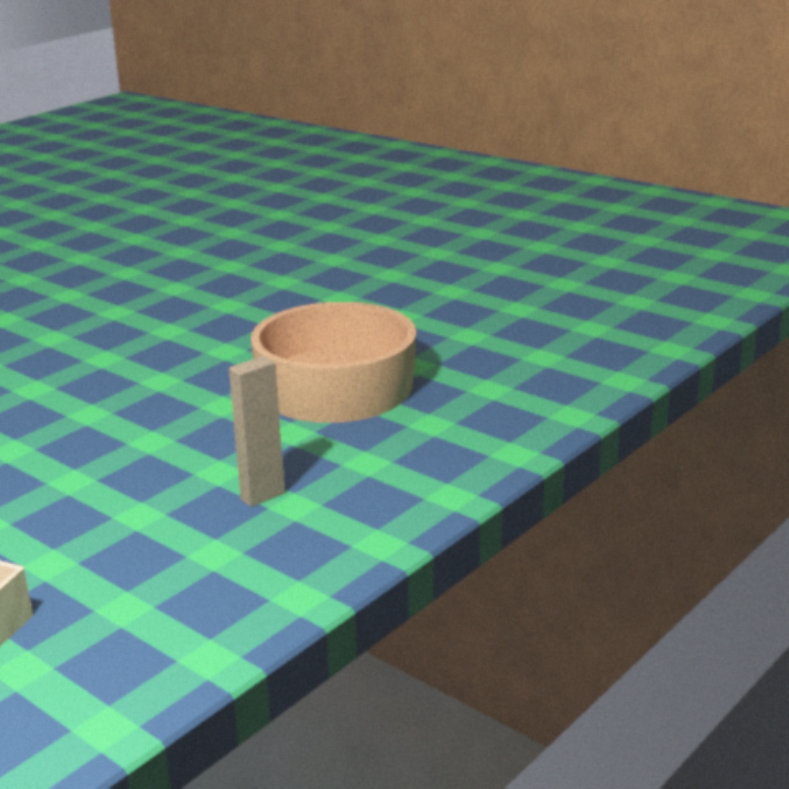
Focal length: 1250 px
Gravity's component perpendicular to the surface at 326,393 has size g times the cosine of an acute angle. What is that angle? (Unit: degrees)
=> 86
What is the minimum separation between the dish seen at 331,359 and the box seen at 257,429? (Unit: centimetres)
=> 7.5
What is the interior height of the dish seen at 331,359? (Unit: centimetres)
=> 3.0
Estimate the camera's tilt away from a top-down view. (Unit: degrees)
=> 64
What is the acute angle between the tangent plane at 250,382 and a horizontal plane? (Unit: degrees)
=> 90
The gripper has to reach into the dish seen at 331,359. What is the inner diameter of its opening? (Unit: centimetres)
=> 9.2
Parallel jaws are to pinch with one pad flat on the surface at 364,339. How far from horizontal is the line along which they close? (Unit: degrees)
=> 6
